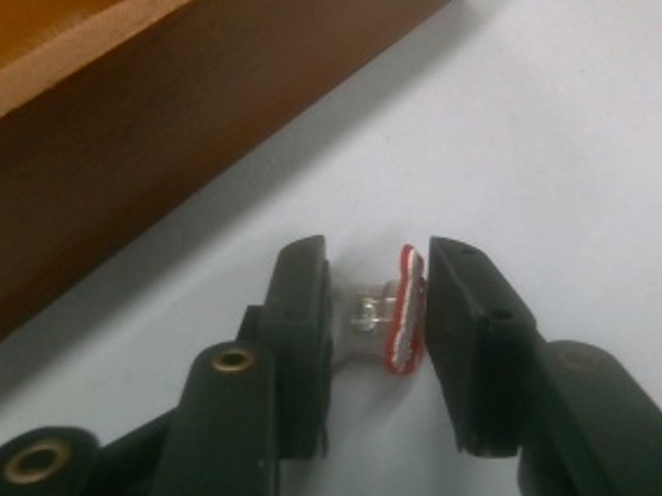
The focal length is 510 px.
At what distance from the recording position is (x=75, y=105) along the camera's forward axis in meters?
0.075

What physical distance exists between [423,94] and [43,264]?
10.1cm

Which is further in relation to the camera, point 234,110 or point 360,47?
point 360,47

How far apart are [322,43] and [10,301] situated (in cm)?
8.6

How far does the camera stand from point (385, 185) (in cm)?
12.8

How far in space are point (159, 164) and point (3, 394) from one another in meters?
0.059

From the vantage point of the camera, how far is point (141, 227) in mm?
116

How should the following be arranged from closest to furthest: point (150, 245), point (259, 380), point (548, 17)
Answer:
point (259, 380), point (150, 245), point (548, 17)

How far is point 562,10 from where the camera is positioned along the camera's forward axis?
0.503 feet

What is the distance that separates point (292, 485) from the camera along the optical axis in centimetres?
10.4

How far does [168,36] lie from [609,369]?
80 millimetres

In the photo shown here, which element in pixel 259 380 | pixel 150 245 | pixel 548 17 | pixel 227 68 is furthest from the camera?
pixel 548 17

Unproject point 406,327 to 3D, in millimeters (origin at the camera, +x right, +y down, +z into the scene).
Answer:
(14, 15, 95)

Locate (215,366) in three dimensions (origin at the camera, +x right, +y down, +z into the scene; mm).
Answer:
(-15, 16, 67)

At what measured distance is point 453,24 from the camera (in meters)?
0.148

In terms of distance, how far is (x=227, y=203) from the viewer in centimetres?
12.3

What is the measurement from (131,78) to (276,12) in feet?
0.101

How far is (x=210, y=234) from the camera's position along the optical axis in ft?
0.394

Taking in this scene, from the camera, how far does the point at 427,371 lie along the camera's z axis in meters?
0.101

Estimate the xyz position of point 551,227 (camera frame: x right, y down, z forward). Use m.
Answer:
(0.055, -0.005, 0.127)

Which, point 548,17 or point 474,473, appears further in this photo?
point 548,17

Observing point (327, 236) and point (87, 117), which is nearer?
point (87, 117)

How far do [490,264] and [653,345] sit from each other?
6.2 cm
